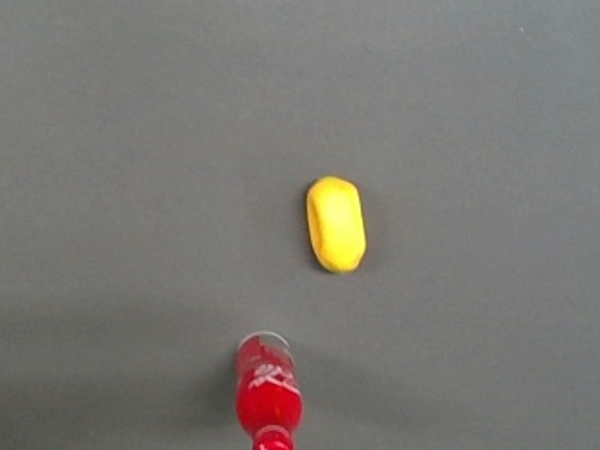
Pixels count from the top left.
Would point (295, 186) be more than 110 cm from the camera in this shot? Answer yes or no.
no
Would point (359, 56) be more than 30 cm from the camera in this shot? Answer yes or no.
yes
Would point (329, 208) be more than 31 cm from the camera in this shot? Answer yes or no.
yes
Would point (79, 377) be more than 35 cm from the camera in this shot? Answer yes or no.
yes
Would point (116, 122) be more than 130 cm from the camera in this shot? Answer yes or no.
no
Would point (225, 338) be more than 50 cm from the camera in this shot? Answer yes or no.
yes
